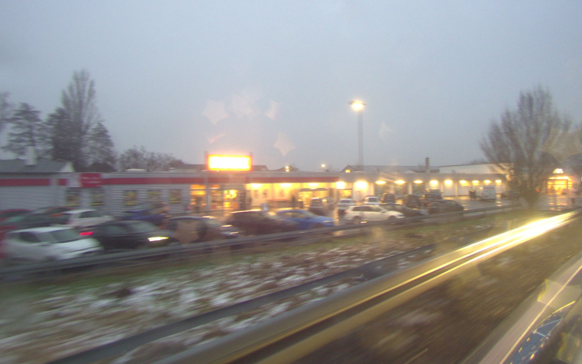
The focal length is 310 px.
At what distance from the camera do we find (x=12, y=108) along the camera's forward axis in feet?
181

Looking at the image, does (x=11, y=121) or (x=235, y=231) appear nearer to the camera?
(x=235, y=231)

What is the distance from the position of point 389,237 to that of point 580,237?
11.0 metres

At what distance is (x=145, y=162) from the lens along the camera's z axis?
68.7 meters

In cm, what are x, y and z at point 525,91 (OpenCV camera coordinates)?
(1327, -492, 1758)

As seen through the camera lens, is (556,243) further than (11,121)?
No

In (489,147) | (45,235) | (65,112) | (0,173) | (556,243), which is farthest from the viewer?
(65,112)

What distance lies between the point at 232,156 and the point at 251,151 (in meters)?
2.71

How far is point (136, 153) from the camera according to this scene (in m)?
71.9

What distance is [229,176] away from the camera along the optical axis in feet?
130

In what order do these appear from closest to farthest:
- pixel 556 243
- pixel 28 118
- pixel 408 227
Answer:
pixel 556 243 → pixel 408 227 → pixel 28 118

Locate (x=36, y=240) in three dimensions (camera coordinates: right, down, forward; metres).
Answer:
(-9.93, 2.19, 12.20)

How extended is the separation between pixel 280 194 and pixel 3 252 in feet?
115

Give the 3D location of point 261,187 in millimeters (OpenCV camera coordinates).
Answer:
(-4152, 783, 44643)

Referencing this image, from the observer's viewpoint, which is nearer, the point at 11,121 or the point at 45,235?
the point at 45,235

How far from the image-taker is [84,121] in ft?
258

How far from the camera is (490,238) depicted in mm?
18144

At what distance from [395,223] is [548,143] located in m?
10.3

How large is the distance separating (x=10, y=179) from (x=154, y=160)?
40088 millimetres

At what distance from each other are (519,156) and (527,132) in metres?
1.34

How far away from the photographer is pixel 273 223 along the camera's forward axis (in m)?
17.5

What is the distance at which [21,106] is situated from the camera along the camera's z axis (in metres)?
62.8

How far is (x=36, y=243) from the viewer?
39.0ft
